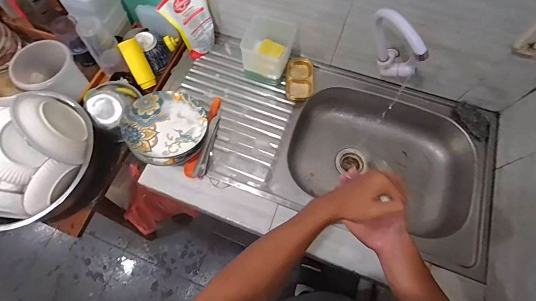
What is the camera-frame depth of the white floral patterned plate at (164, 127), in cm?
82.9
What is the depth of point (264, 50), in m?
0.86
